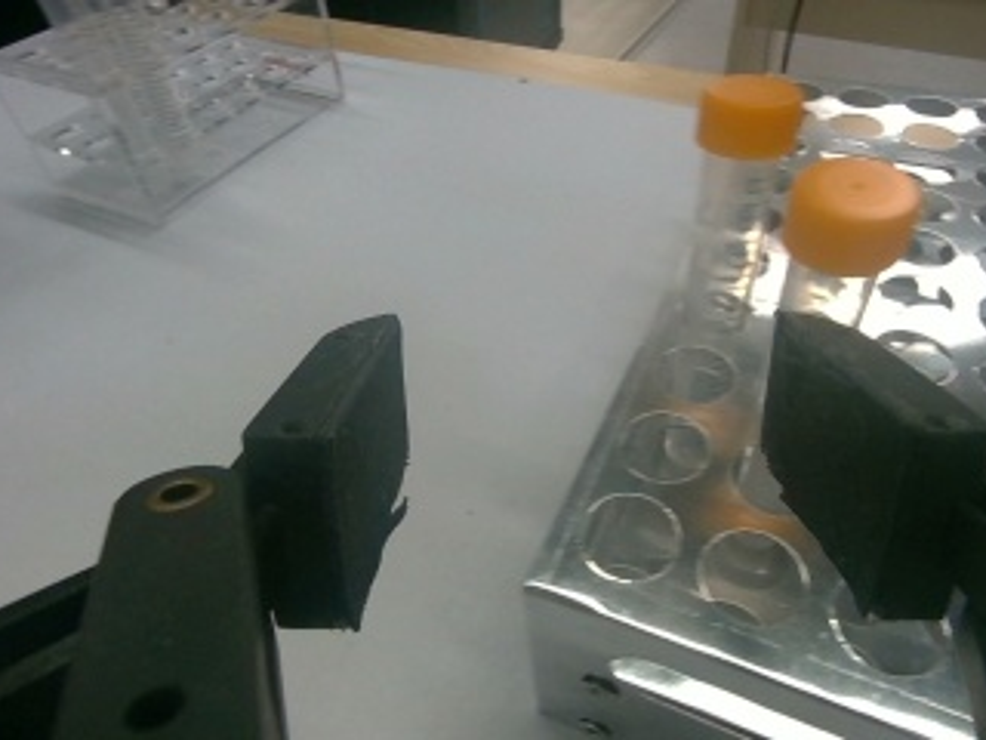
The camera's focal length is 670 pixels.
Prompt: What is the distance between the camera and the orange cap at pixel (855, 198) (inches)? A rough figure will do. Digits only.
Response: 4

